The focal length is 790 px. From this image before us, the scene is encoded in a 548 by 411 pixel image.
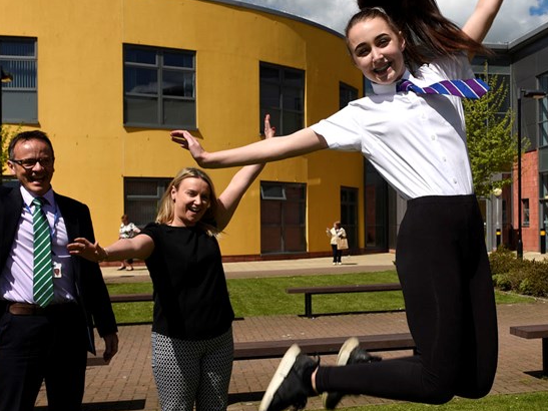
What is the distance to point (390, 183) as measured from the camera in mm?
3232

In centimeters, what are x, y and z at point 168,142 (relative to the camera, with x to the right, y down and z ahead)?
(-385, -233, 3078)

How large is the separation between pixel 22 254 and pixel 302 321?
10.3 metres

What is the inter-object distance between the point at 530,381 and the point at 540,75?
37.0 metres

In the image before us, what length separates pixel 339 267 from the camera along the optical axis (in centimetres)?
2847

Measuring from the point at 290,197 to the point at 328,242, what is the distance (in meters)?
3.19

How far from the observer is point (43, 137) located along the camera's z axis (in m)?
4.53

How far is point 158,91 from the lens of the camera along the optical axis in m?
32.1

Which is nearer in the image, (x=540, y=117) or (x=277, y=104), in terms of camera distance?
(x=277, y=104)

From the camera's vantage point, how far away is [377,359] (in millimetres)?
3291

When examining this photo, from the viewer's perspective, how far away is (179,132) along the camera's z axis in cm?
337

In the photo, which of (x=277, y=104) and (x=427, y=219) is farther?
(x=277, y=104)

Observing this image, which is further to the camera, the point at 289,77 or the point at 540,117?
the point at 540,117

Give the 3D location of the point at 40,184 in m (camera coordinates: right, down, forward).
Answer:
(-1.22, -0.10, 4.46)

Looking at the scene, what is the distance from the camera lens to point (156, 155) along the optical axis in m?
31.9

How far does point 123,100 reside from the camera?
31.7 m

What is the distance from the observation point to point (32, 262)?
14.3 feet

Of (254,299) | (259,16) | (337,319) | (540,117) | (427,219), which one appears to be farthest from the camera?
(540,117)

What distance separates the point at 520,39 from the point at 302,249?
18.5m

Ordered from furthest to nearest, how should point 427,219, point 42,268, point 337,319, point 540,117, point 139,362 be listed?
point 540,117, point 337,319, point 139,362, point 42,268, point 427,219

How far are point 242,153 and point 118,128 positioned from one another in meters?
29.1

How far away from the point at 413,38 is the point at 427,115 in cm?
38

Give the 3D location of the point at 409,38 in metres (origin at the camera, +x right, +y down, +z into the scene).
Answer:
(0.56, -0.69, 3.24)
